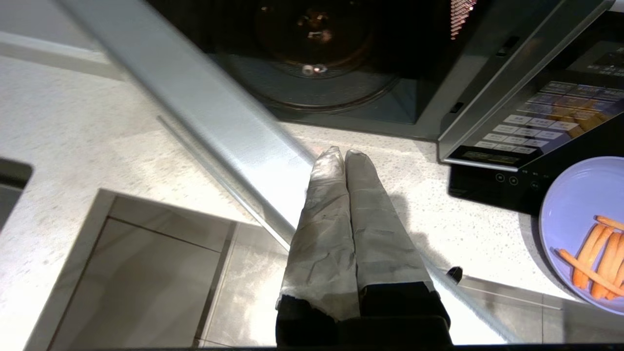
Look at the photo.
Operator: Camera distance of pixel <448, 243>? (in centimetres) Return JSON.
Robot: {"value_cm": 42.2}
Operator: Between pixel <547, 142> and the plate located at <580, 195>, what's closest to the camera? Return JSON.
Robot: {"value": "pixel <547, 142>"}
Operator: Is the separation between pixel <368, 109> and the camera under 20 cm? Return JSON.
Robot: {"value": false}
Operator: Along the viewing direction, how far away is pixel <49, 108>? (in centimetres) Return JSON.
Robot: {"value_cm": 47.3}
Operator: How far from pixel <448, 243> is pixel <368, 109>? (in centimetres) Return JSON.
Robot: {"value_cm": 20.6}
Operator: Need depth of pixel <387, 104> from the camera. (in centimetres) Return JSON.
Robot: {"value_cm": 41.6}
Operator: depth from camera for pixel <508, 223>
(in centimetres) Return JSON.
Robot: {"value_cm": 43.1}
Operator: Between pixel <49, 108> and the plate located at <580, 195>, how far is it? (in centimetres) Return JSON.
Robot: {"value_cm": 76.8}
